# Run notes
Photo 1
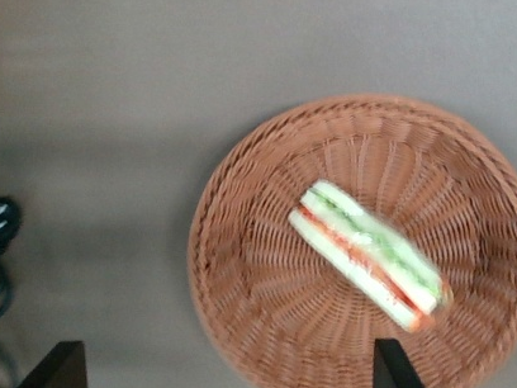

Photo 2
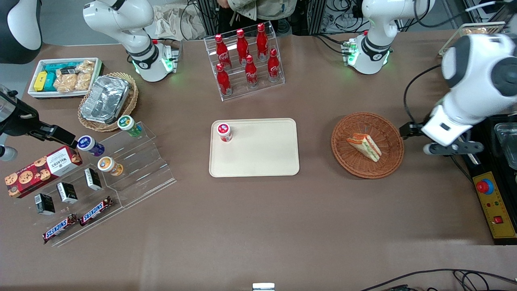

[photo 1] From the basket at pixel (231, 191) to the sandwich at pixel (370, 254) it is 0.126 meters.
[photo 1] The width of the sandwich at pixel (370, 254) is 0.054 meters.
